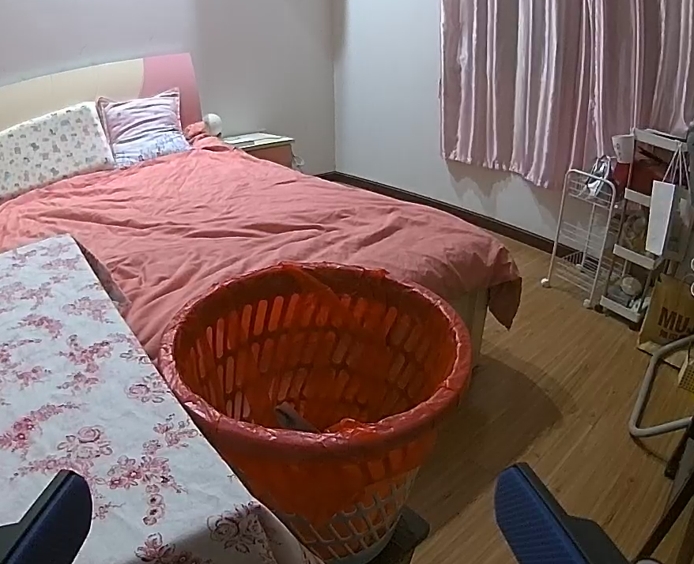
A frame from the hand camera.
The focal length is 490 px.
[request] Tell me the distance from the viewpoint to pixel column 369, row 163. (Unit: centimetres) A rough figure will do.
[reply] 337 cm
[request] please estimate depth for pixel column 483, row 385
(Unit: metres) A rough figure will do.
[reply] 1.50 m
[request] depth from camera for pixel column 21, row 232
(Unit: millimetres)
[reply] 1437 mm
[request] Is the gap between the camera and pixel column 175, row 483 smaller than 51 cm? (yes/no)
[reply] yes
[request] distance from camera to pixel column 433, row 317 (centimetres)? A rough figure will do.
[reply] 48 cm
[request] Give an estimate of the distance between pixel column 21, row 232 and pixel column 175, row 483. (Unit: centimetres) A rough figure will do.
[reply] 160 cm
